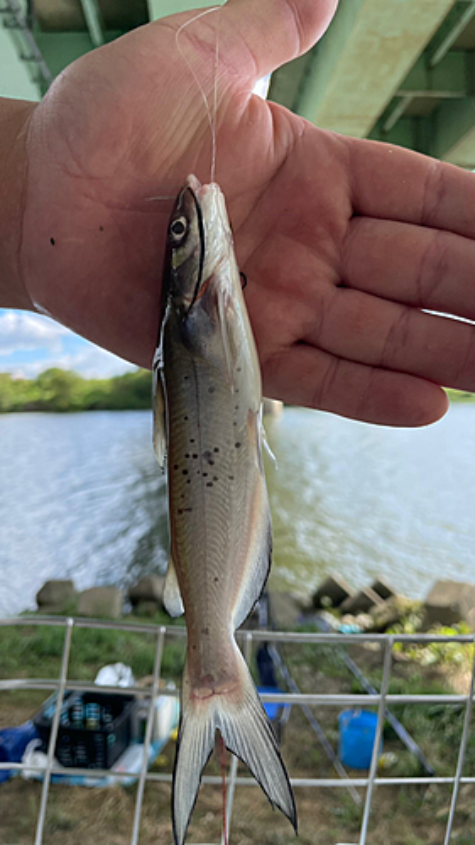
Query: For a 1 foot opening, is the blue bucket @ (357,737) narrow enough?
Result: Yes.
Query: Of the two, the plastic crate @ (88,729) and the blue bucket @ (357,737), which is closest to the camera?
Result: The plastic crate.
